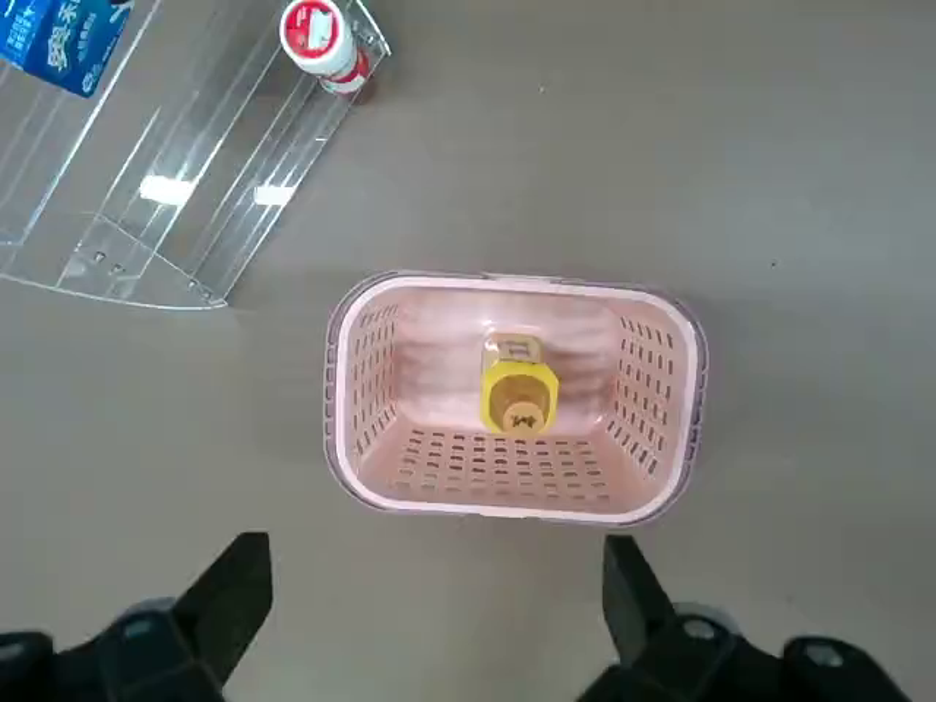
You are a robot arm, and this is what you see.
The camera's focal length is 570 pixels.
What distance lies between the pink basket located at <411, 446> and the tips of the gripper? 42.3 centimetres
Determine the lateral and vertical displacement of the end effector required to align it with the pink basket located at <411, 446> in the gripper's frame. left by 5.8 centimetres; down by 9.1 centimetres
